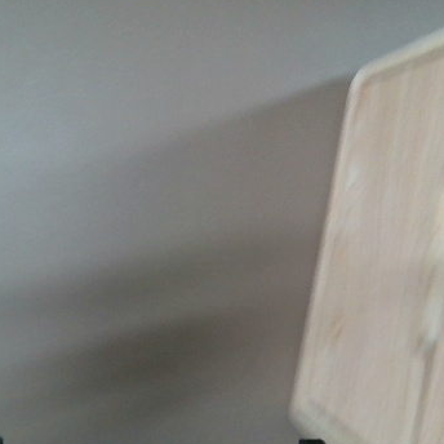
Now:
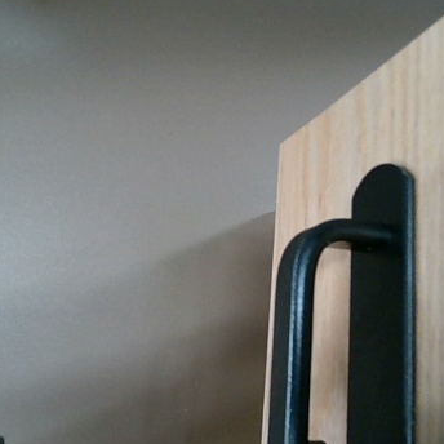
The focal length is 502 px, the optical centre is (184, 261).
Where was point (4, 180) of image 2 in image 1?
[118, 23]
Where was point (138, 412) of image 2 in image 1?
[218, 235]
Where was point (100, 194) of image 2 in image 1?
[198, 44]
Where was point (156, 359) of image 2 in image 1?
[235, 194]
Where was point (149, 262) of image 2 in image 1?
[235, 111]
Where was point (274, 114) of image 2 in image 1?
out of view
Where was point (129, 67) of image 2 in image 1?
out of view
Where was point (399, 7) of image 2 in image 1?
out of view
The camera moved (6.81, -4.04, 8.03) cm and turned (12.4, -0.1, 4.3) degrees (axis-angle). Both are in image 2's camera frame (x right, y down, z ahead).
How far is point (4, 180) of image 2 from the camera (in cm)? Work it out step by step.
Same point in image 1: (118, 23)
Lens distortion: small
Without the rotation = (118, 23) rotated by (-12.4, 0.1, -4.3) degrees = (111, 150)
Shift in x = 111 - 4 = 107 px
Pixels from centre = 111 - 184 = -73 px
Depth = (focal length * move right - pixels from centre * move ahead) / shift = (502 * 6.81 - (-73) * 8.03) / 107 = (3418.62 - (-586.19)) / 107 = 4004.81 / 107 = 37.4 cm
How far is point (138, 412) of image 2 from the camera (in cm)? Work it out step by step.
Same point in image 1: (218, 235)
Lens distortion: small
Without the rotation = (218, 235) rotated by (-12.4, 0.1, -4.3) degrees = (221, 342)
Shift in x = 221 - 138 = 83 px
Pixels from centre = 221 - 184 = 37 px
Depth = (focal length * move right - pixels from centre * move ahead) / shift = (502 * 6.81 - 37 * 8.03) / 83 = (3418.62 - 297.11) / 83 = 3121.51 / 83 = 37.6 cm
